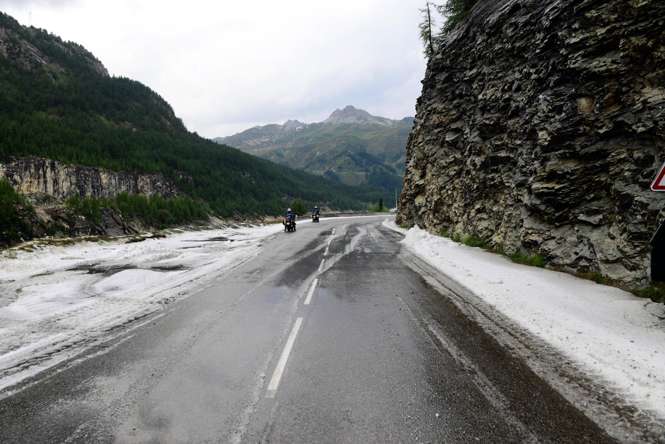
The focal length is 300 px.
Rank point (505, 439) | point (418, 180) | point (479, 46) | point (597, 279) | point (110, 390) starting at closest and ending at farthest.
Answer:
point (505, 439) < point (110, 390) < point (597, 279) < point (479, 46) < point (418, 180)

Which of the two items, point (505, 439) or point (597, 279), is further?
point (597, 279)

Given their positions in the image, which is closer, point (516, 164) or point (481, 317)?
point (481, 317)

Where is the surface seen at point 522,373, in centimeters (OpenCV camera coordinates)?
(249, 198, 394)

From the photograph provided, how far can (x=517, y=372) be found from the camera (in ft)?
13.0

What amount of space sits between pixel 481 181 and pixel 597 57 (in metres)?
7.25

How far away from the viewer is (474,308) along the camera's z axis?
6.52m

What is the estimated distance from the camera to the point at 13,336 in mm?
4988

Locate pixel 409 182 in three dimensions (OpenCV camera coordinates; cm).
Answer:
(776, -398, 3011)

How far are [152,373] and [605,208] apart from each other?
11.4m

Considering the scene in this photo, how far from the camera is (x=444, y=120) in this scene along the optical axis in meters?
22.0

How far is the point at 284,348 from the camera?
4.73 metres

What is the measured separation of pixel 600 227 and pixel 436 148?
51.1 feet

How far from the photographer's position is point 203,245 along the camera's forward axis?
18406mm

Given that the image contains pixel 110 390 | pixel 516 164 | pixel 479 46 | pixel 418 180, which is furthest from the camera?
pixel 418 180

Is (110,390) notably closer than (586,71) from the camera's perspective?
Yes

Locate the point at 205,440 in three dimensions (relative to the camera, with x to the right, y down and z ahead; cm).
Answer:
(-119, 204, 280)

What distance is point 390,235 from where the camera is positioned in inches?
939

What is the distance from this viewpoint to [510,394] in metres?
3.50

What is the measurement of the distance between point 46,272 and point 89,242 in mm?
6435

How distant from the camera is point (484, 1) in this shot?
18562 millimetres

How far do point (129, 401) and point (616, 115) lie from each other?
12365 mm

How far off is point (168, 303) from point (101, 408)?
3.96 metres
